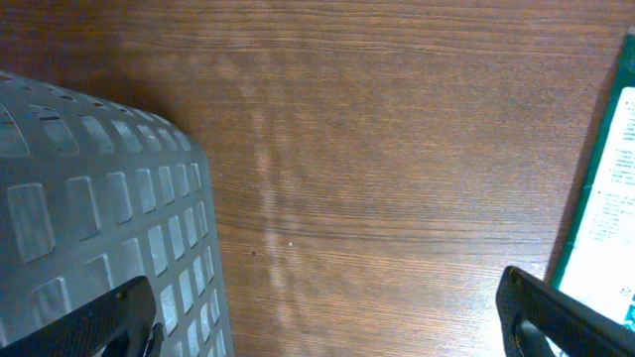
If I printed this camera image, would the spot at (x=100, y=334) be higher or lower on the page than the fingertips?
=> The spot at (x=100, y=334) is lower in the camera image.
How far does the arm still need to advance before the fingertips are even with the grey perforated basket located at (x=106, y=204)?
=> 6.0 cm from the fingertips.
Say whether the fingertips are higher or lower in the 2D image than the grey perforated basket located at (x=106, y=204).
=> The fingertips are lower in the 2D image.
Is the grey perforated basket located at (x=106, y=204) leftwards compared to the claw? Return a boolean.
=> True
